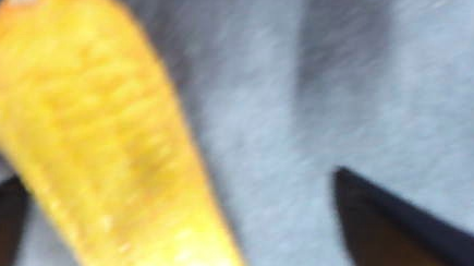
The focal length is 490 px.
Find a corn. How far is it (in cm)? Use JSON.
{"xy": [108, 172], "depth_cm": 10.9}
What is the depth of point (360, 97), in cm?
17.4
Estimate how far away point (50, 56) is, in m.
0.10
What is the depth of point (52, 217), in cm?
11.3
